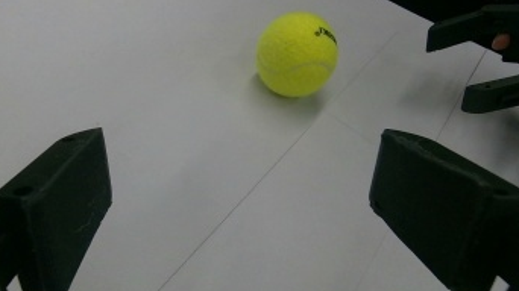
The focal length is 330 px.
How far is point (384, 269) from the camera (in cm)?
21.9
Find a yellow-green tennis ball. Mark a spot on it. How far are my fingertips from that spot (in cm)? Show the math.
Where the fingertips would meet: at (234, 161), depth ~ 10.8 cm
Yellow-green tennis ball: at (296, 58), depth ~ 24.6 cm
Ahead = object depth - fingertip depth = 24.6 - 10.8 = 13.8 cm
Right of the fingertips ~ 5.3 cm
Down from the fingertips ~ -8.3 cm
Total distance = sqrt(ahead**2 + right**2 + down**2) = sqrt(13.8**2 + 5.3**2 + (-8.3)**2) = 17.0 cm
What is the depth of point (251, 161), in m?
0.248
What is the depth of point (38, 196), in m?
0.068
